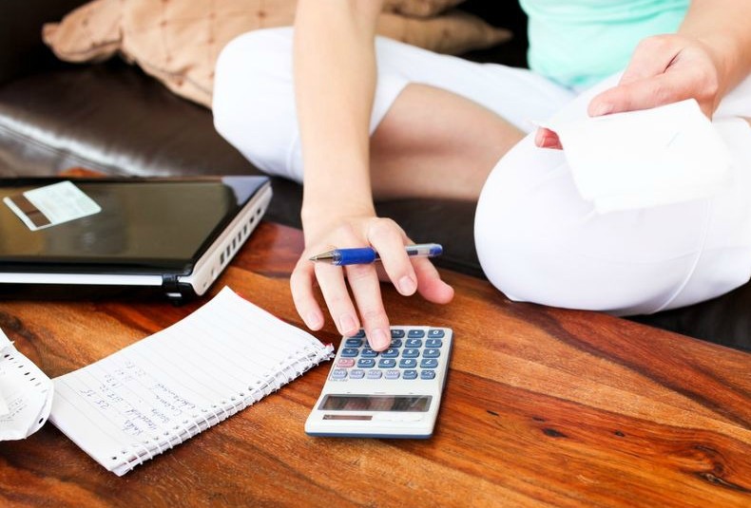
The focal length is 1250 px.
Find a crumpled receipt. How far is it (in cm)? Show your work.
Position in the image: (645, 156)
Edge pixels: (565, 156), (730, 156)
Span in pixels = 730 - 565 = 165 px
Physical span ~ 12.9 cm
Distance from the camera = focal length * physical span / span in pixels = 1250 * 12.9 / 165 = 97.7 cm
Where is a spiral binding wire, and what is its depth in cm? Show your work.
Position in the image: (231, 408)
Edge pixels: (121, 465), (330, 349)
Span in pixels = sqrt((330 - 121)**2 + (465 - 349)**2) = 239 px
Physical span ~ 20.0 cm
Distance from the camera = focal length * physical span / span in pixels = 1250 * 20.0 / 239 = 104.6 cm
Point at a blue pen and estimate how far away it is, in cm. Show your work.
Position in the image: (373, 254)
Edge pixels: (310, 259), (442, 249)
Span in pixels = sqrt((442 - 310)**2 + (259 - 249)**2) = 132 px
Physical span ~ 11.8 cm
Distance from the camera = focal length * physical span / span in pixels = 1250 * 11.8 / 132 = 111.7 cm
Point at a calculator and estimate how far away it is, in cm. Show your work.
Position in the image: (385, 386)
Edge pixels: (305, 430), (452, 343)
Span in pixels = sqrt((452 - 305)**2 + (430 - 343)**2) = 171 px
Physical span ~ 14.0 cm
Distance from the camera = focal length * physical span / span in pixels = 1250 * 14.0 / 171 = 102.3 cm
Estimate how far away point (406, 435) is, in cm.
97.5
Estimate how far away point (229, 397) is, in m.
1.037
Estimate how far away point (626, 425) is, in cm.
98.7
